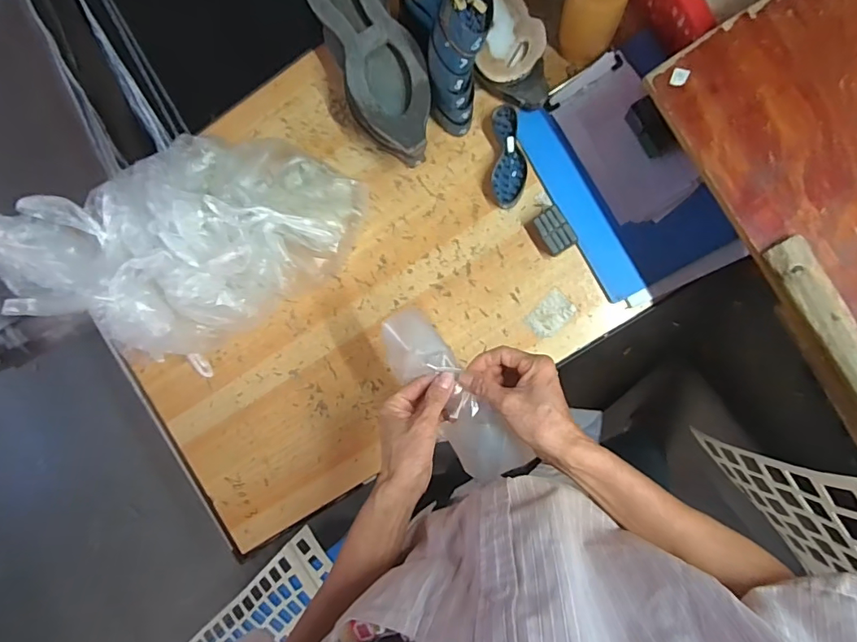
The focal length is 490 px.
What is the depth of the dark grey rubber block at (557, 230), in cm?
71.3
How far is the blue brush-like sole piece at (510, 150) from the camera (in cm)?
71.6
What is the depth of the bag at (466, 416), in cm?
54.5
